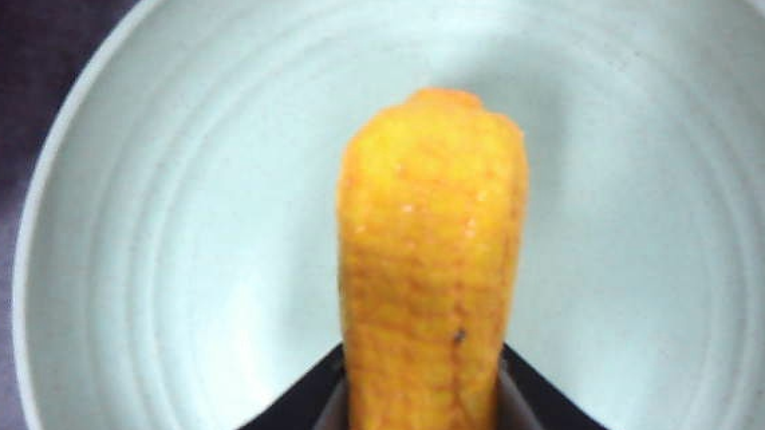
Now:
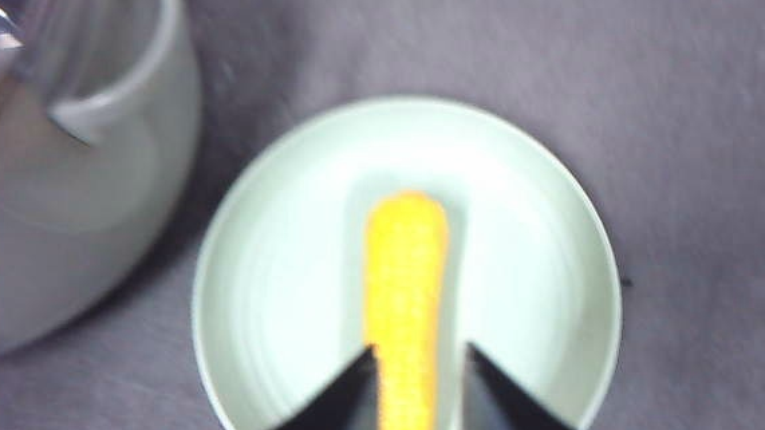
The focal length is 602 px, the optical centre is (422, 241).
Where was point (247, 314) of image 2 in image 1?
[134, 325]
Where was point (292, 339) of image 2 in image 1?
[225, 371]
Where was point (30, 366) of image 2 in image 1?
out of view
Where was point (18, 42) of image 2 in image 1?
out of view
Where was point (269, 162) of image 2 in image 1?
[147, 13]
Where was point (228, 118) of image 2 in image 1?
out of view
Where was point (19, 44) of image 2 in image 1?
out of view
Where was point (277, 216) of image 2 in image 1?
[181, 129]
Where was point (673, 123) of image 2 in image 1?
out of view
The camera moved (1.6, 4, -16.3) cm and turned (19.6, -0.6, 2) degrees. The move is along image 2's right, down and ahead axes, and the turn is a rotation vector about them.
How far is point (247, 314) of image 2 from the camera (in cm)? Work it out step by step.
Match in image 1: (134, 325)
Lens distortion: small
Corrected for the turn = (134, 325) rotated by (-19.6, 0.6, -2) degrees = (115, 566)
Shift in y = 566 - 314 = 252 px
Pixels from centre = 566 - 241 = 325 px
Depth = (focal length · move down - pixels from centre · move ahead) / shift = (602 · 4 - 325 · (-16.3)) / 252 = (2408 - (-5297.5)) / 252 = 7705.5 / 252 = 30.6 cm
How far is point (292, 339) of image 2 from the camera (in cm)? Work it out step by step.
Match in image 1: (225, 371)
Lens distortion: small
Corrected for the turn = (225, 371) rotated by (-19.6, 0.6, -2) degrees = (212, 621)
Shift in y = 621 - 339 = 282 px
Pixels from centre = 621 - 241 = 380 px
Depth = (focal length · move down - pixels from centre · move ahead) / shift = (602 · 4 - 380 · (-16.3)) / 282 = (2408 - (-6194)) / 282 = 8602 / 282 = 30.5 cm
